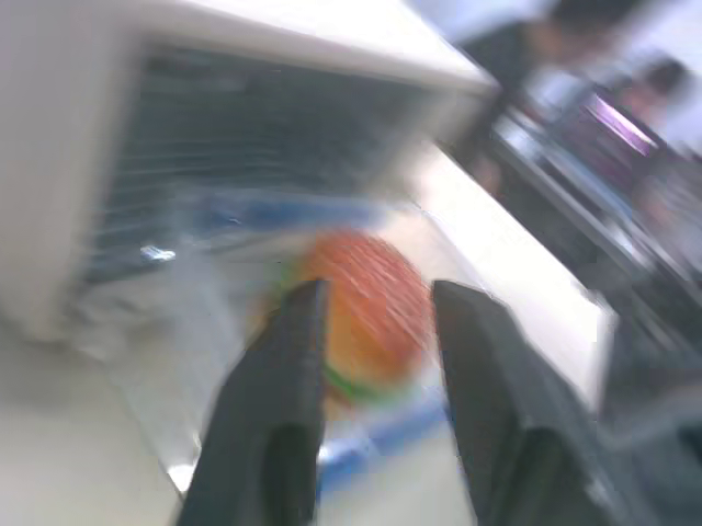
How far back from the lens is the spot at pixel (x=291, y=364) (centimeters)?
6.8 cm from the camera.
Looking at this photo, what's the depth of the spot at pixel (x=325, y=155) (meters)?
0.381 m.
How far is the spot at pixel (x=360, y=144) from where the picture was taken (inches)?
The spot at pixel (x=360, y=144) sits about 15.2 in away.
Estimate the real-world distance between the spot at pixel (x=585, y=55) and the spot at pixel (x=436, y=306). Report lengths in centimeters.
My estimate is 104.2 cm.
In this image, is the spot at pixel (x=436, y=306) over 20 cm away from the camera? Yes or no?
No.
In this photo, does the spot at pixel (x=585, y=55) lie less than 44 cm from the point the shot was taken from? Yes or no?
No.
